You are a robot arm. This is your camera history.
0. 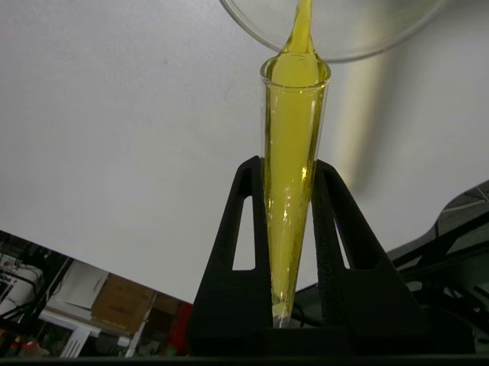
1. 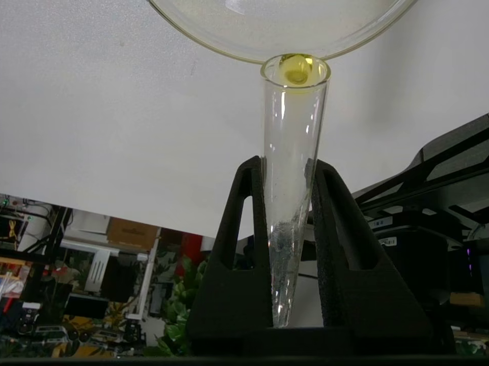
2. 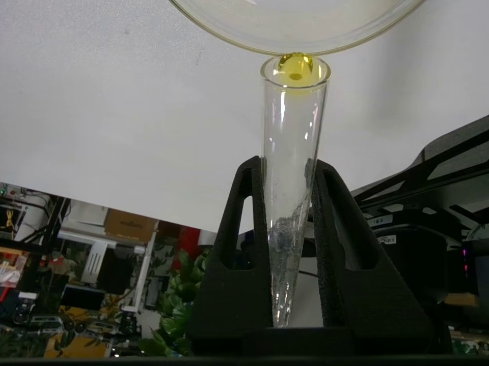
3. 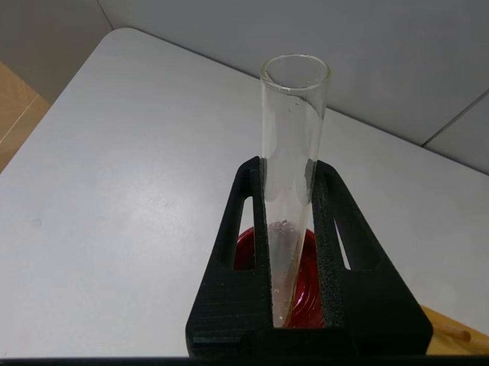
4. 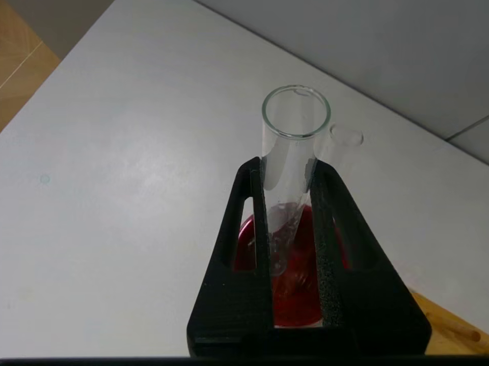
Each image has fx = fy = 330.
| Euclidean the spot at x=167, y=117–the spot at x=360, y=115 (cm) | 20.2 |
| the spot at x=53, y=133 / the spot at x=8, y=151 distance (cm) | 4.5 |
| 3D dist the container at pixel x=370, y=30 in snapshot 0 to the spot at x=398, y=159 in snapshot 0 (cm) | 11.3 |
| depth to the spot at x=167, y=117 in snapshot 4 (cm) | 33.9 |
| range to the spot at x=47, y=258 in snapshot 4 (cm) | 30.7 |
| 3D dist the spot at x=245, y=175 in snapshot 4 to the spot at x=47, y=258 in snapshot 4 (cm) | 26.8 |
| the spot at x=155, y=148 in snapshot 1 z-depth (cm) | 29.8 |
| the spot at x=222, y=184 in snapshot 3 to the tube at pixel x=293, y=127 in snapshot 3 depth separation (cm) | 23.9 |
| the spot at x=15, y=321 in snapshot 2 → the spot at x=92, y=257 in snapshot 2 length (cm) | 65.9 |
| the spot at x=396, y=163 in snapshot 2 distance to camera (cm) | 26.6 |
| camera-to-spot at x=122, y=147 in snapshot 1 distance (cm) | 30.8 |
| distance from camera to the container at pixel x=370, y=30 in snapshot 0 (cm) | 11.8 |
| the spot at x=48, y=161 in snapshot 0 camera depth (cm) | 31.4 |
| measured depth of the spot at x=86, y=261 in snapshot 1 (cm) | 275.7 |
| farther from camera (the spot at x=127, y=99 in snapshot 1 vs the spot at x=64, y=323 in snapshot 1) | spot at x=64, y=323 in snapshot 1 |
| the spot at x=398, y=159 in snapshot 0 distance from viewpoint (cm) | 20.9 |
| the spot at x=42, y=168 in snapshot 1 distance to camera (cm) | 38.4 |
